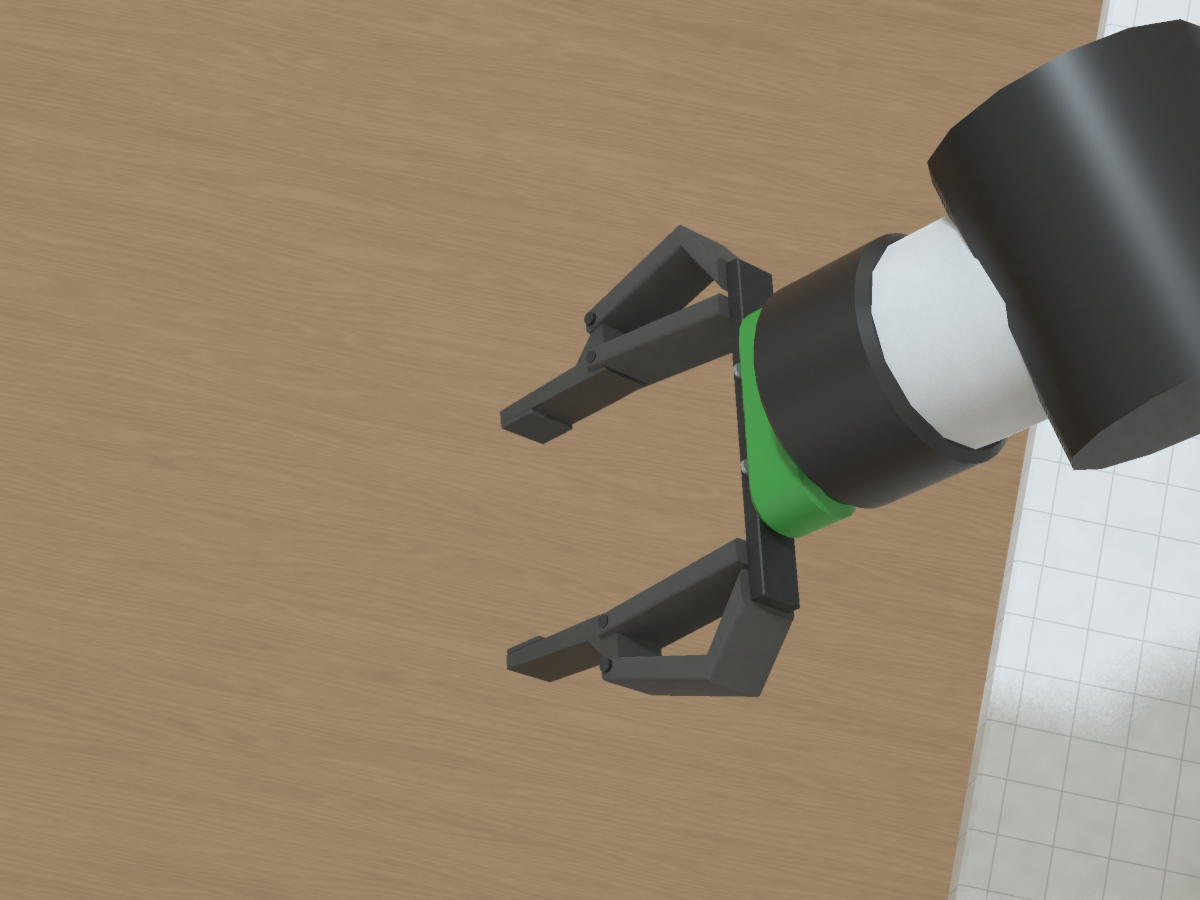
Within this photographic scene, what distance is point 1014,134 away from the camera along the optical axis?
653 millimetres

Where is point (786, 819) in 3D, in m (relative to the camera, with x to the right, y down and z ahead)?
(0.130, 0.258, 1.696)

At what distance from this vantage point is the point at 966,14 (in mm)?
1866

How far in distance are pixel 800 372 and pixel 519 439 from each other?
1.07 metres

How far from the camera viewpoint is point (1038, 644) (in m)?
0.97

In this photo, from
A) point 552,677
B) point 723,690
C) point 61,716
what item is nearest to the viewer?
point 723,690

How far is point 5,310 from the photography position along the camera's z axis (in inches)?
71.03

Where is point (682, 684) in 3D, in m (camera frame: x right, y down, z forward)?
(0.026, 0.073, 0.754)

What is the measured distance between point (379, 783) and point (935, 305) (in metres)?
1.08

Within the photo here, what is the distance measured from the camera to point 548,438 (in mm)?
861

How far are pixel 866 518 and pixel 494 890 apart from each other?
37.6cm

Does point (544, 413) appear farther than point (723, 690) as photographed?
Yes

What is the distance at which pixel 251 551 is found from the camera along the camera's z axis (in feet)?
5.75

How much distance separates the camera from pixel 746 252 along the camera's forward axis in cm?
181.3

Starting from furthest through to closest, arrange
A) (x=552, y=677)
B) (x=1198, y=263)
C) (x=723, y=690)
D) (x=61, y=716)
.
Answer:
(x=61, y=716)
(x=552, y=677)
(x=723, y=690)
(x=1198, y=263)

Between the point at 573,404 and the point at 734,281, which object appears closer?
the point at 734,281

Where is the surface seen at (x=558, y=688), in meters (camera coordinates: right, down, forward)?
(-0.029, 0.169, 1.723)

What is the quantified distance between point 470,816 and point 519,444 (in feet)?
0.90

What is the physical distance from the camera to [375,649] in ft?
5.68

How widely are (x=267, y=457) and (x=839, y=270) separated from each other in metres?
1.10

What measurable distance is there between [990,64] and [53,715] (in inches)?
33.44

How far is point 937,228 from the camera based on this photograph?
27.62 inches

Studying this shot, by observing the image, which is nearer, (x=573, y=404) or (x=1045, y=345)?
(x=1045, y=345)
